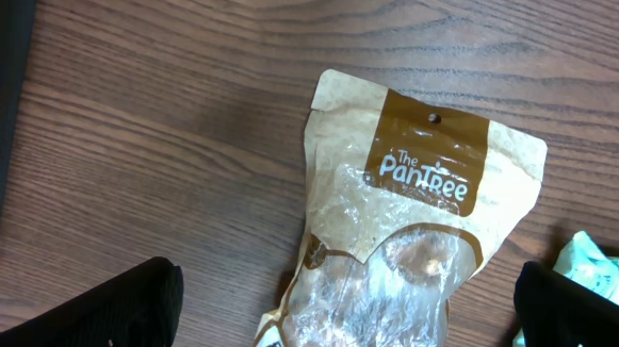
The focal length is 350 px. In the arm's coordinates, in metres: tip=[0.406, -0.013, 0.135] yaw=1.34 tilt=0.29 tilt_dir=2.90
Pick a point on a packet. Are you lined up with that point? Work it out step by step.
Packet: pixel (424, 172)
Spot straight below the gripper: (340, 180)
Offset right in the picture: about 0.050 m
Offset up in the picture: about 0.006 m
Picture right, in the arm's axes = (cos(yaw), sin(yaw)) = (cos(1.34), sin(1.34)) = (0.229, 0.973)
Picture up, in the arm's axes = (-sin(yaw), cos(yaw)) = (-0.973, 0.229)
Move = offset right * picture right + offset up * picture up = 0.050 * (0.229, 0.973) + 0.006 * (-0.973, 0.229) = (0.006, 0.050) m
New position = tip + move = (0.406, -0.013) + (0.006, 0.050) = (0.412, 0.037) m
Length of the move = sqrt(0.006^2 + 0.050^2) = 0.050 m
Lined up (within 0.02 m)? 0.050 >= 0.02, so no
